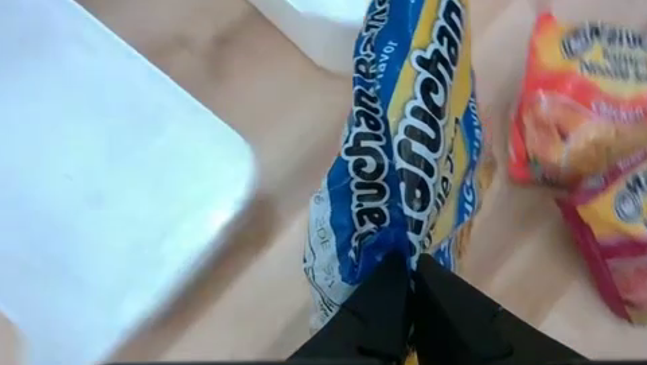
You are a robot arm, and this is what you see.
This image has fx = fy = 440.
Q: What depth would a depth sensor at the camera report for the packet seen at <397, 140>, in cm?
A: 9.8 cm
Q: What's the depth of the spot at <291, 148> in this frame, in cm?
A: 31.2 cm
Q: Distance of the spot at <45, 348> from camera < 52 cm? (Y/N)
A: Y
